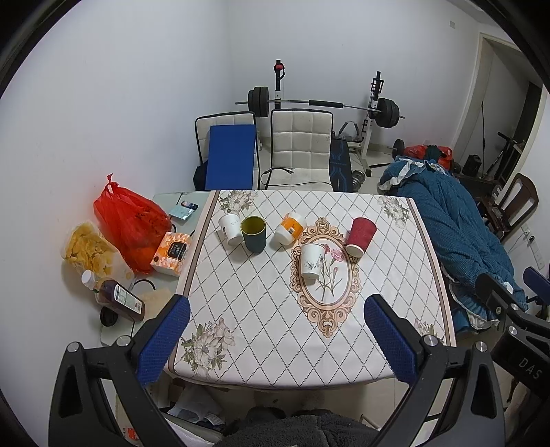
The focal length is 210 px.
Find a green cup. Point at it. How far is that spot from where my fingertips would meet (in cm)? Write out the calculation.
Where the fingertips would meet: pixel (276, 288), depth ≈ 13.1 cm
Green cup: pixel (253, 234), depth ≈ 64.3 cm
Ahead = object depth - fingertip depth = 64.3 - 13.1 = 51.2 cm
Right of the fingertips ≈ -7.0 cm
Down from the fingertips ≈ -3.2 cm
Total distance = sqrt(ahead^2 + right^2 + down^2) = sqrt(51.2^2 + (-7.0)^2 + (-3.2)^2) = 51.8 cm
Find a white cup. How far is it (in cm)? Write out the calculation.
Location: (229, 228)
Edge pixels: (226, 214), (238, 243)
Span in pixels = sqrt((238 - 226)^2 + (243 - 214)^2) = 31 px
Physical span ≈ 10.5 cm
Distance = focal length * physical span / span in pixels = 210 * 10.5 / 31 = 71.1 cm
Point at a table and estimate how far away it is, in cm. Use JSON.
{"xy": [343, 371], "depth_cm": 44.0}
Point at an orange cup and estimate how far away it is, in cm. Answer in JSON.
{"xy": [290, 229], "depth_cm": 64.4}
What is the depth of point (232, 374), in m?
0.44
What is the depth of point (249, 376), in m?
0.44
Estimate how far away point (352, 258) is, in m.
0.65
